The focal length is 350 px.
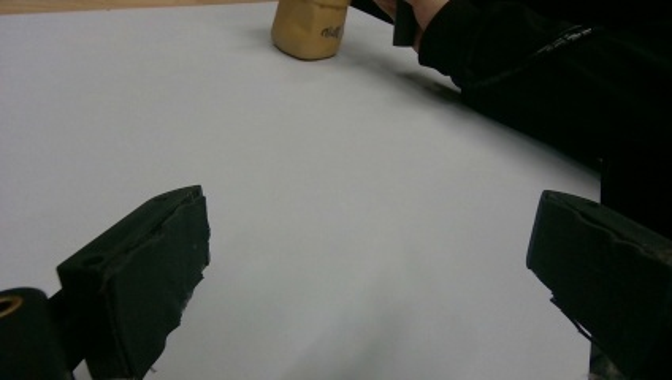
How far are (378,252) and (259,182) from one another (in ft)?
0.282

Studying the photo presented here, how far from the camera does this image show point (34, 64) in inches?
10.12

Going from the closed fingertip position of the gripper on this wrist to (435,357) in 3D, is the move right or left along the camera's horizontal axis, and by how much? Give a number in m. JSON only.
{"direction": "right", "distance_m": 0.036}

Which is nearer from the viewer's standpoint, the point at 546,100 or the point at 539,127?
the point at 546,100

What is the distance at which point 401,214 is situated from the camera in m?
0.230

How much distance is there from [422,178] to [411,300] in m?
0.115

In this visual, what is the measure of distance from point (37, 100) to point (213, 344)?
0.695 feet

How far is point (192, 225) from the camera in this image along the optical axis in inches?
3.19

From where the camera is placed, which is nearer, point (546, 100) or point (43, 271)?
point (43, 271)

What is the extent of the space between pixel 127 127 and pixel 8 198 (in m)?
0.079

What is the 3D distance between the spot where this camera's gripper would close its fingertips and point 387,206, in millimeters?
121

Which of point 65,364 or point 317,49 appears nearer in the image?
point 65,364

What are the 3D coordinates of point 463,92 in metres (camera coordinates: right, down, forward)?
(0.146, -0.112, 0.392)

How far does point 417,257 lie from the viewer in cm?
20.4

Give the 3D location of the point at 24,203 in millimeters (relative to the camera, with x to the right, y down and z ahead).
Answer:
(-152, 6, 167)

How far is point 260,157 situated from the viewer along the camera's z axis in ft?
0.783

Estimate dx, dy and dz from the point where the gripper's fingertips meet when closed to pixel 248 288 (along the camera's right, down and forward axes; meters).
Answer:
(-0.051, 0.039, 0.048)

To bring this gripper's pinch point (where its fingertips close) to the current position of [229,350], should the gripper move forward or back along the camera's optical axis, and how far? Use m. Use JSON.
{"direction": "forward", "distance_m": 0.025}

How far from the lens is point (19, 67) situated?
25.0cm

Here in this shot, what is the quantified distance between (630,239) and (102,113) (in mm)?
280

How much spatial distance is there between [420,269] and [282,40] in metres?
0.298

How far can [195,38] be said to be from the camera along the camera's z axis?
1.188 ft

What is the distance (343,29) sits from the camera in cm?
40.0

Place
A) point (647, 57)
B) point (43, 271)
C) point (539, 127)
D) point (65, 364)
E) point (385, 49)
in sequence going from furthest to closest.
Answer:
point (385, 49)
point (539, 127)
point (647, 57)
point (43, 271)
point (65, 364)

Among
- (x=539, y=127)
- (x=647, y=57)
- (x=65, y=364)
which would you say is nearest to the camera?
(x=65, y=364)

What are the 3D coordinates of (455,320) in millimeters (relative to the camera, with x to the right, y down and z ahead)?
(62, 67, 177)

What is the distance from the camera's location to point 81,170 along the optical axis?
7.51 inches
